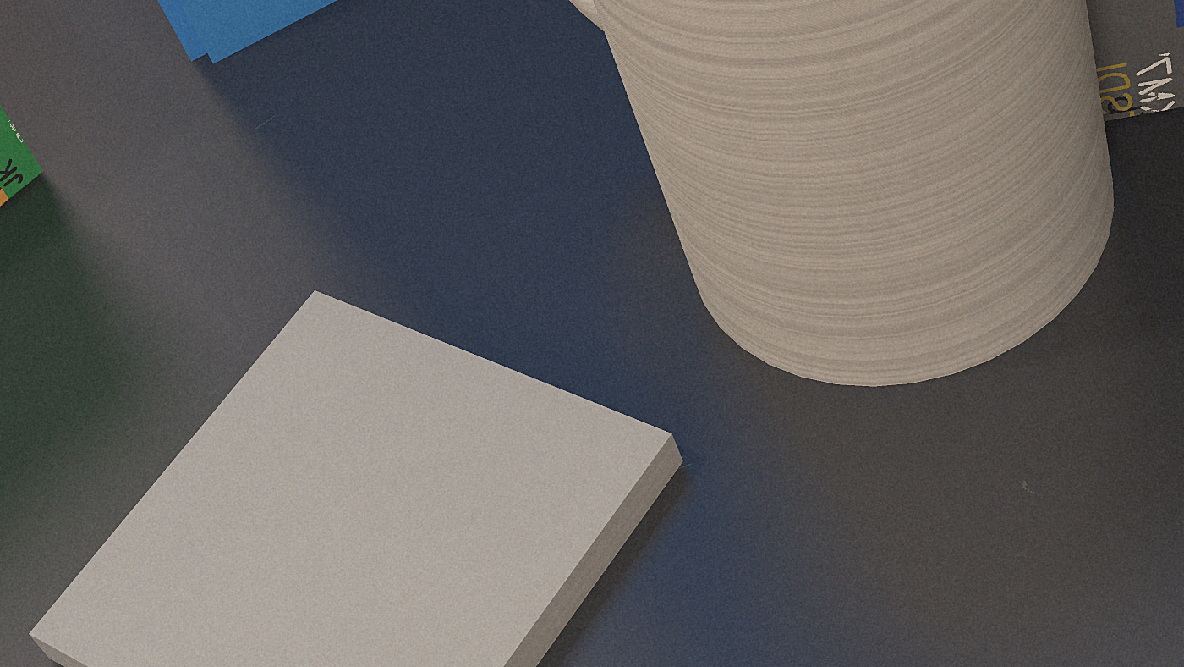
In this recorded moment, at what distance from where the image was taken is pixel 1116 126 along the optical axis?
384mm

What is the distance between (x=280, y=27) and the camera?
0.455 meters

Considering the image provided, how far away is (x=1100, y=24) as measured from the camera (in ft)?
1.207

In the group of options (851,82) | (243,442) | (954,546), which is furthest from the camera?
(243,442)

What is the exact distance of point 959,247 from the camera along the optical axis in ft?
1.119

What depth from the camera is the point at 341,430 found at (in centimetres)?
37.7

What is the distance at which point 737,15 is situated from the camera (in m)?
0.307

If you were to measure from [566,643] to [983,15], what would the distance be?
4.31 inches

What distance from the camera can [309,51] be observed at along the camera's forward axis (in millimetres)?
449

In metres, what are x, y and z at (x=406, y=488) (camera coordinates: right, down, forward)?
(-0.029, 0.024, 0.366)

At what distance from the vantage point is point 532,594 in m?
0.347

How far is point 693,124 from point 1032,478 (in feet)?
0.238

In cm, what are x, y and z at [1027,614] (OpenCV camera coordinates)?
(6.1, 3.9, 33.2)

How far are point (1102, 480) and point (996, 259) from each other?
3.5 centimetres

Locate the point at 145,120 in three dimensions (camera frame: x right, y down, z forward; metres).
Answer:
(-0.084, -0.040, 0.449)

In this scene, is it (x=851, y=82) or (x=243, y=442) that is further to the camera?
(x=243, y=442)

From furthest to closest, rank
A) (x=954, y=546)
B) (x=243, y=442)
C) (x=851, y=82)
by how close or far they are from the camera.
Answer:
(x=243, y=442) > (x=954, y=546) > (x=851, y=82)

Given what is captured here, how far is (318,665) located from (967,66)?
0.128 m

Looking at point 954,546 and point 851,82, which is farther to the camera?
point 954,546

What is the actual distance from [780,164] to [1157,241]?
73 millimetres

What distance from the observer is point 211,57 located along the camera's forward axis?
0.453 m

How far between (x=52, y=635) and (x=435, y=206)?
10.0cm
